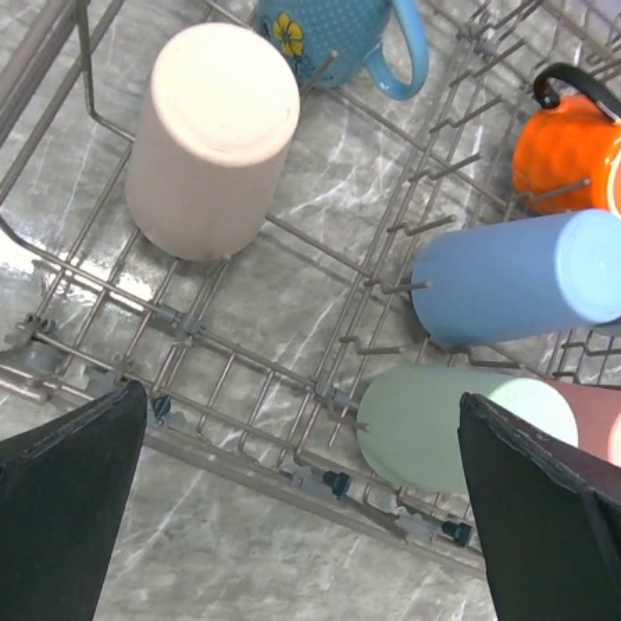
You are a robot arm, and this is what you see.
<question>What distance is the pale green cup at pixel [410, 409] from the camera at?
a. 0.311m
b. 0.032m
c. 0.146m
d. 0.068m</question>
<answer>a.</answer>
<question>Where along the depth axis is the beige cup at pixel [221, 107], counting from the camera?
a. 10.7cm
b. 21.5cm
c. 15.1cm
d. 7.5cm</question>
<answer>b.</answer>
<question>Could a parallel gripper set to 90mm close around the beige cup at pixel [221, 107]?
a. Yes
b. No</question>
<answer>a.</answer>
